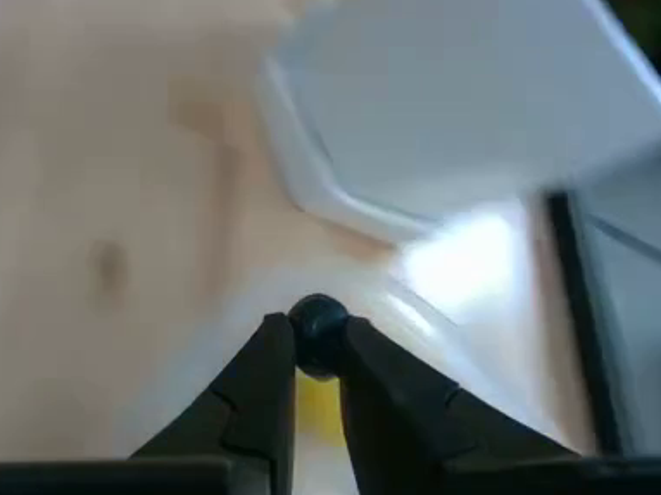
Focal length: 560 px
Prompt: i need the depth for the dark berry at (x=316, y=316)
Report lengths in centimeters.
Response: around 10.9 centimeters

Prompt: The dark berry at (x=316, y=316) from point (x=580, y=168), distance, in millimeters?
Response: around 138 millimeters

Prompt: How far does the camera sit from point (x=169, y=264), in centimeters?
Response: around 20.2 centimeters

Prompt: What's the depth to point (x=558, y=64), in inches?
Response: around 6.6 inches

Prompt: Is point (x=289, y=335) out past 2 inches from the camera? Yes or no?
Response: yes

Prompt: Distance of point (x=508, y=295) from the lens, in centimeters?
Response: around 32.4 centimeters

